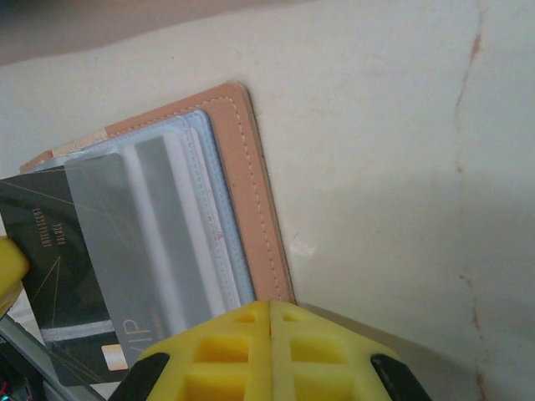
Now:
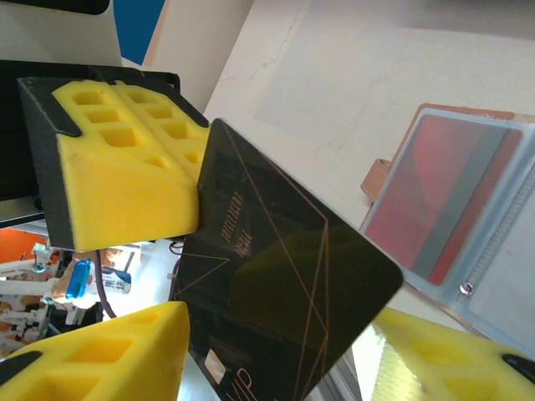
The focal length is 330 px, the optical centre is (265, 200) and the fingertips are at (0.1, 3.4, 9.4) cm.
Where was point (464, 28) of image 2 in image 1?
[18, 56]
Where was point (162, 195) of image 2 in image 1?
out of view
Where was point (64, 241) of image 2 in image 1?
out of view
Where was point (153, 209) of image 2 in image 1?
out of view
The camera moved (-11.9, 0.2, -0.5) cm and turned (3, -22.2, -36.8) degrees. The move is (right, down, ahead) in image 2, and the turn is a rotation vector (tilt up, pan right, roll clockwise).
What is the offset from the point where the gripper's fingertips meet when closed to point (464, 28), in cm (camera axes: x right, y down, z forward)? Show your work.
Match in image 1: (18, 56)
Lens distortion: small
Corrected for the turn = (18, 56) rotated by (-3, 22.2, 36.8) degrees = (278, 27)
Shift in x = 278 - 464 = -186 px
Pixels from centre = 278 - 265 = 13 px
Depth = (focal length · move right - pixels from centre · move ahead) / shift = (330 · (-11.9) - 13 · (-0.5)) / (-186) = (-3927 - (-6.5)) / (-186) = -3920.5 / (-186) = 21.1 cm
Right of the camera ≈ 12.9 cm
Down from the camera ≈ -11.2 cm
Offset = (right, down, depth) - fingertips = (12.9, -11.2, 21.1) - (0.1, 3.4, 9.4) = (12.8, -14.6, 11.7) cm
Between the fingers? no
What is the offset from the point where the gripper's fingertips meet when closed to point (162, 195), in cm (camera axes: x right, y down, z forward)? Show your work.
Match in image 1: out of view, so can't triangulate
Estimated depth ≈ 8.6 cm
Right of the camera = (x - centre x) · depth / focal length = (162 - 265) · 8.6 / 330 = -2.7 cm
Down from the camera = (y - centre y) · depth / focal length = (195 - 200) · 8.6 / 330 = -0.1 cm
Offset = (right, down, depth) - fingertips = (-2.7, -0.1, 8.6) - (0.1, 3.4, 9.4) = (-2.8, -3.5, -0.8) cm
Between the fingers? no
